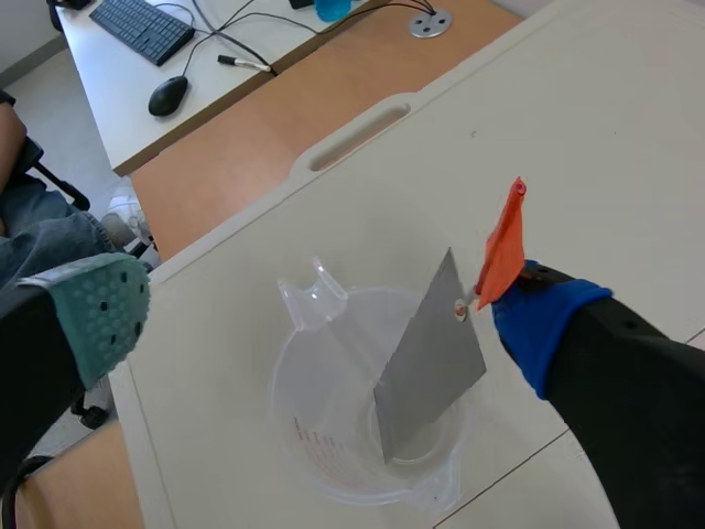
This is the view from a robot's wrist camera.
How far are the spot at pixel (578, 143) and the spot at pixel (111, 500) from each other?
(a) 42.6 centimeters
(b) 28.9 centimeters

a

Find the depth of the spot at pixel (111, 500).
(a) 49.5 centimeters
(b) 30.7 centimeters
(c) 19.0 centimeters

b

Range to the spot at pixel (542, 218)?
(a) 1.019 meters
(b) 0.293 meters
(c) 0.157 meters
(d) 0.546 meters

b

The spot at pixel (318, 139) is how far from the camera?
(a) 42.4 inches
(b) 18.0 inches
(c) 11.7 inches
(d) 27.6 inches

d

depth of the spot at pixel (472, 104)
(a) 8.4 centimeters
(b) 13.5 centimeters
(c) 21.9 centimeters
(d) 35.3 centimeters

d

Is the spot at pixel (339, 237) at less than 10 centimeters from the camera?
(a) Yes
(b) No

b

